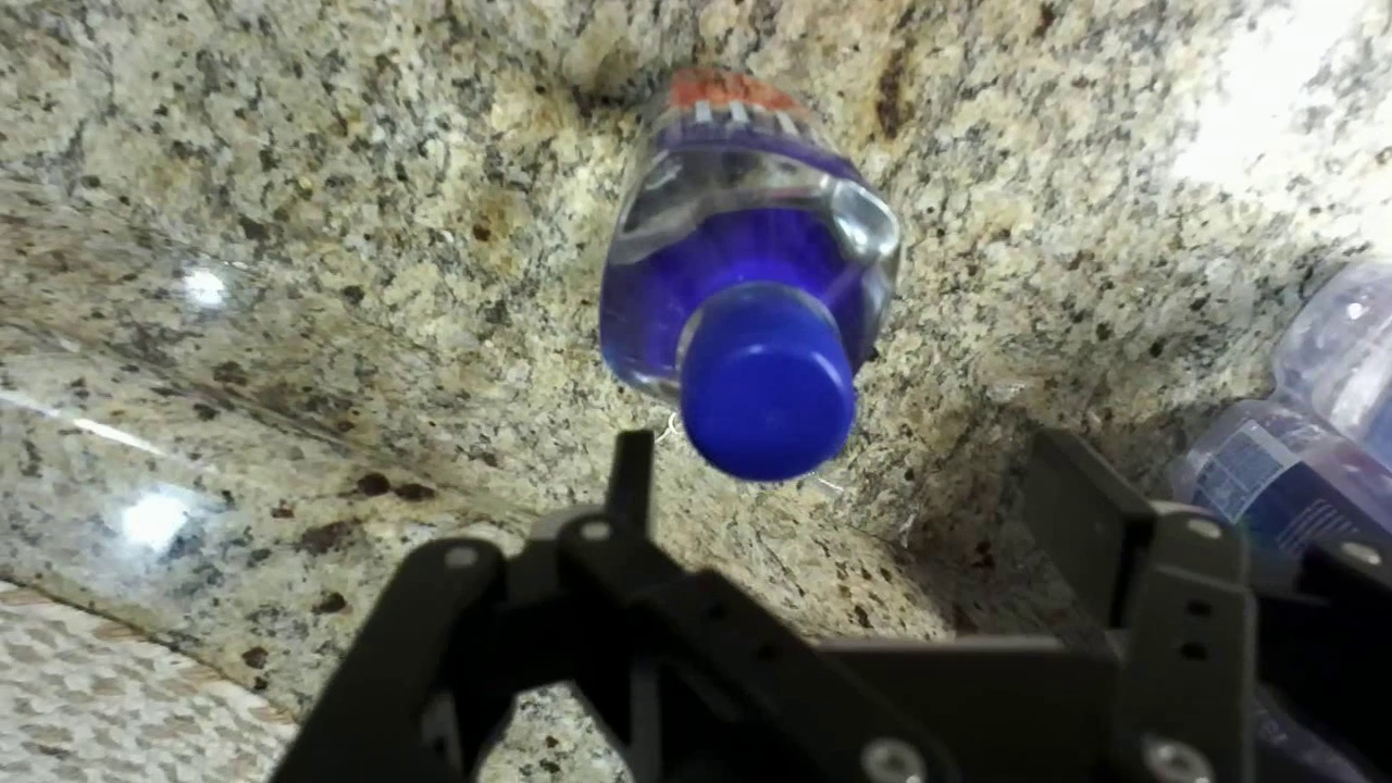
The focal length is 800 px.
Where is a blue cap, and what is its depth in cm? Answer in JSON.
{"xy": [766, 368], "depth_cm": 13.0}
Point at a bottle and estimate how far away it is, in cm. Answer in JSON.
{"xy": [752, 264], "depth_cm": 15.4}
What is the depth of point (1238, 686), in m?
0.080
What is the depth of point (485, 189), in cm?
29.4
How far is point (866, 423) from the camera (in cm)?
34.5
